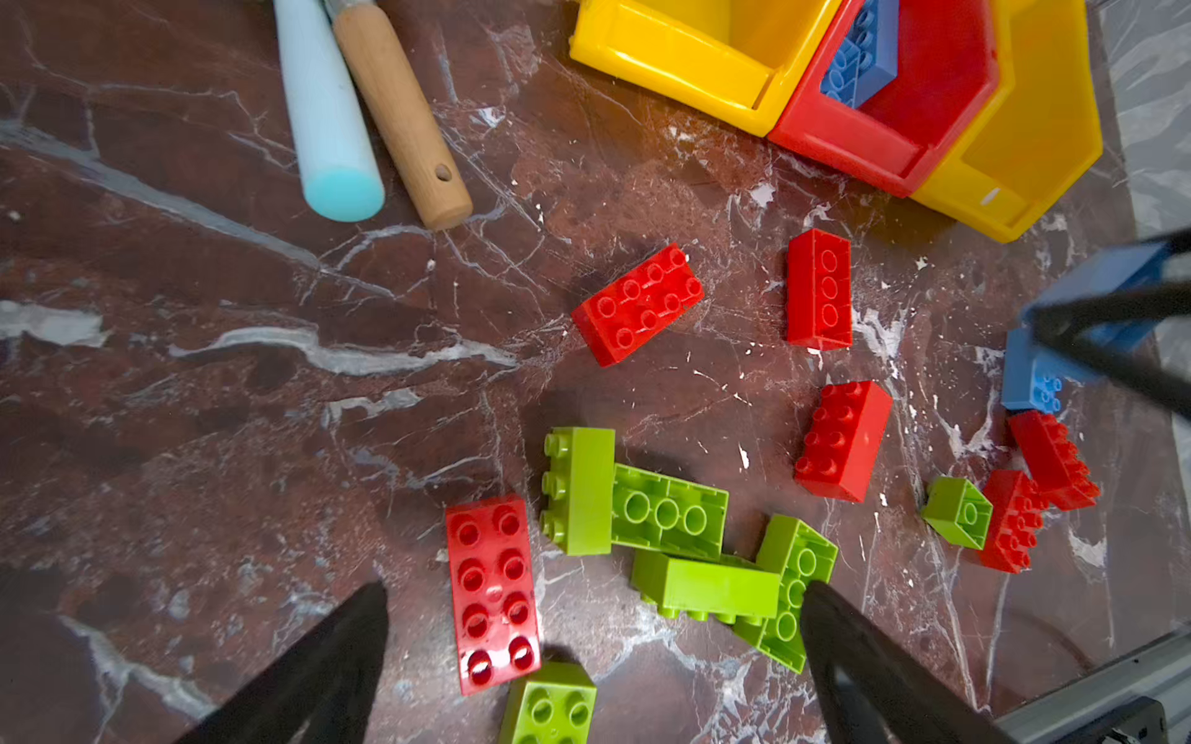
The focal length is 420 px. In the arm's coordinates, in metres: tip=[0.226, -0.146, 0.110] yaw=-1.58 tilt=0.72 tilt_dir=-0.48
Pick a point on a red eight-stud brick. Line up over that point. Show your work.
Red eight-stud brick: pixel (494, 593)
Where the gripper would land: (513, 538)
Gap right in the picture: about -0.006 m
Gap up in the picture: about -0.020 m
Picture right, in the arm's axes = (cos(yaw), sin(yaw)) = (cos(-1.58), sin(-1.58)) = (-0.009, -1.000)
Picture up, in the arm's axes = (-sin(yaw), cos(yaw)) = (1.000, -0.009)
Move = gap right * picture right + gap up * picture up = -0.006 * (-0.009, -1.000) + (-0.020) * (1.000, -0.009) = (-0.020, 0.006) m
New position = tip + move = (0.226, -0.146) + (-0.020, 0.006) = (0.206, -0.140) m
Distance to move = sqrt((-0.020)^2 + 0.006^2) = 0.021 m
Already lined up (within 0.02 m)? 0.021 >= 0.02, so no
